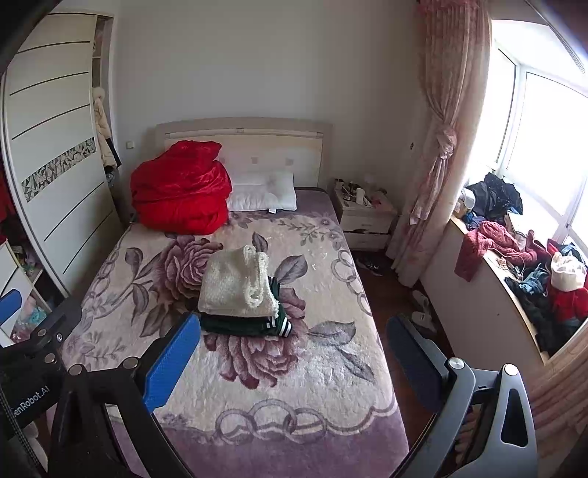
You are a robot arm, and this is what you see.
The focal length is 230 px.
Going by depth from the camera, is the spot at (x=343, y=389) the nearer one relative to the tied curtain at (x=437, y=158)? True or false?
true
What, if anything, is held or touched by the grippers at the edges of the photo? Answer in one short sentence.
The grippers aren't holding anything.
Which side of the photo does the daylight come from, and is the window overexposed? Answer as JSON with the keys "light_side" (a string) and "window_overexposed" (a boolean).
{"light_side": "right", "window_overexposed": true}
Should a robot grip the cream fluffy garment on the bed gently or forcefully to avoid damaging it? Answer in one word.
Gently
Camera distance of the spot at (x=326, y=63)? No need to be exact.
~5 ft
